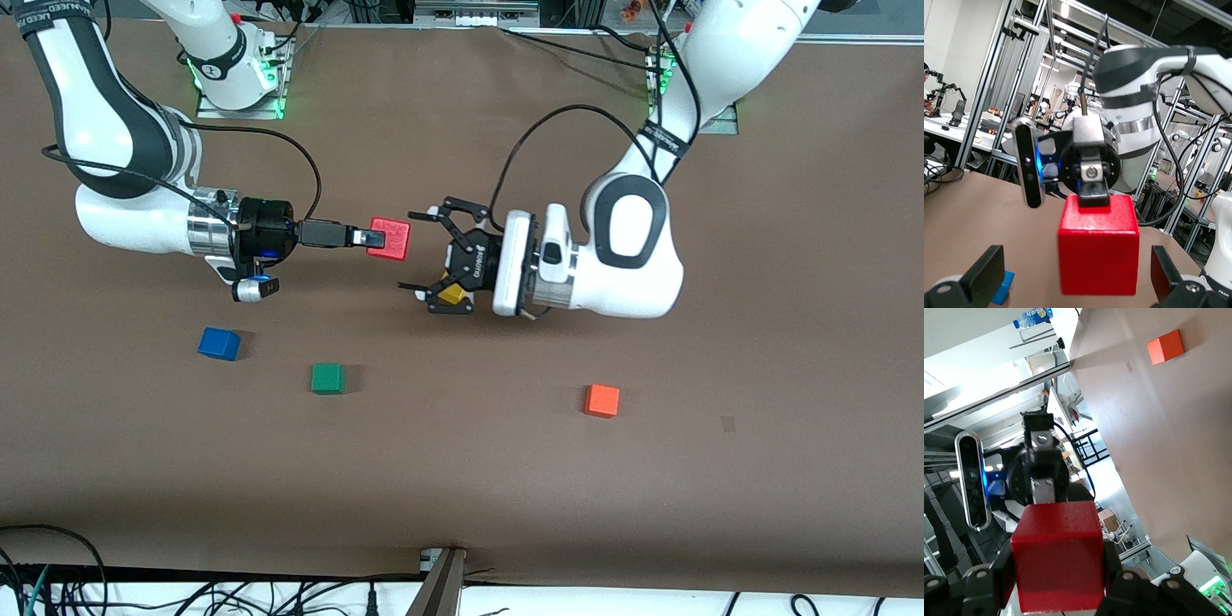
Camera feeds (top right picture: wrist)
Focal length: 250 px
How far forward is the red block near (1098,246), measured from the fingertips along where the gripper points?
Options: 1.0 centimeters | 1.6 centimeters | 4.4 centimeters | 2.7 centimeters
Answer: 4.4 centimeters
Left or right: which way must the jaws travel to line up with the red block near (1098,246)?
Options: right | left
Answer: right
